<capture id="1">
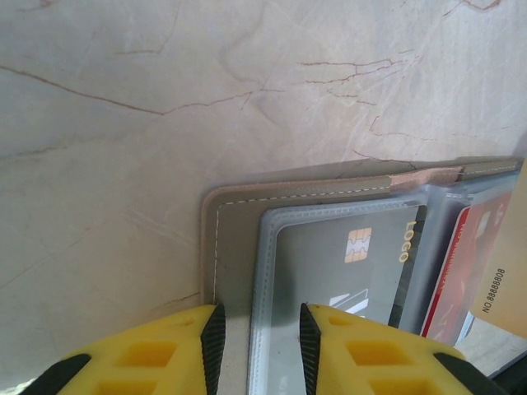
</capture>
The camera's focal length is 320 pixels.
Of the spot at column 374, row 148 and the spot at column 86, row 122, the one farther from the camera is the spot at column 374, row 148.
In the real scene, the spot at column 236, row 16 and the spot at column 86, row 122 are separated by 0.038 metres, point to point.
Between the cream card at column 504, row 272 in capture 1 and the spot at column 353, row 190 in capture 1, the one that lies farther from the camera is the cream card at column 504, row 272 in capture 1.
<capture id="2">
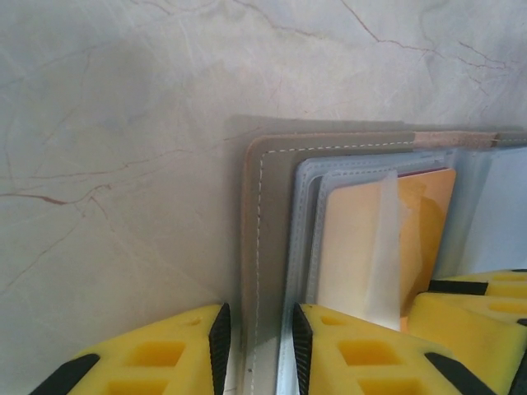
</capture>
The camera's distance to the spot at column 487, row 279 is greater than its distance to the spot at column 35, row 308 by 0.051 metres.
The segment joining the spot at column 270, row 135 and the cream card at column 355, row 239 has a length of 0.041 metres.
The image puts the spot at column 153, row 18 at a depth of 0.062 metres.
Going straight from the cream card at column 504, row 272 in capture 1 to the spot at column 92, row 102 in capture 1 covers 0.175 metres.
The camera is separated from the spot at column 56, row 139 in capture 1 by 0.061 metres.
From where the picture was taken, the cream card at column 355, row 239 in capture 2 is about 0.096 metres away.
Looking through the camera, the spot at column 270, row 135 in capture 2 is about 0.082 metres away.
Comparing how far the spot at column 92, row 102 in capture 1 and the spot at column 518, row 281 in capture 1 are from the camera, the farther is the spot at column 518, row 281 in capture 1.
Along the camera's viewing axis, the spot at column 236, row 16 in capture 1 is 0.068 metres out.
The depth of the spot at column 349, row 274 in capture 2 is 0.099 metres.
